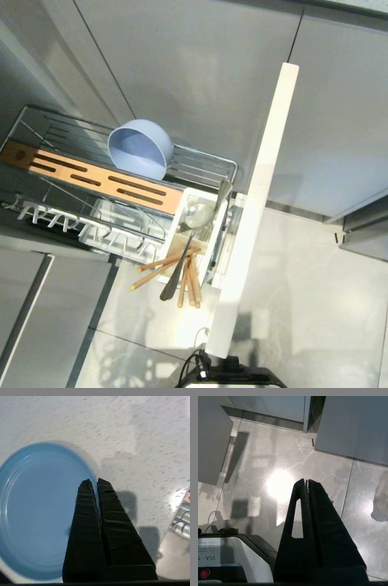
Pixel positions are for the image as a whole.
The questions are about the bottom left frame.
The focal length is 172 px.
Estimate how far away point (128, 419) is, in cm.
24.0
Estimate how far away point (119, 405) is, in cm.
24.6
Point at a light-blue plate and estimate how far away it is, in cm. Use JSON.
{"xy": [35, 507], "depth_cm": 25.4}
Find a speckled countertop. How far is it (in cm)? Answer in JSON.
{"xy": [122, 428], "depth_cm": 24.2}
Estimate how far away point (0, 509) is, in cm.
26.8
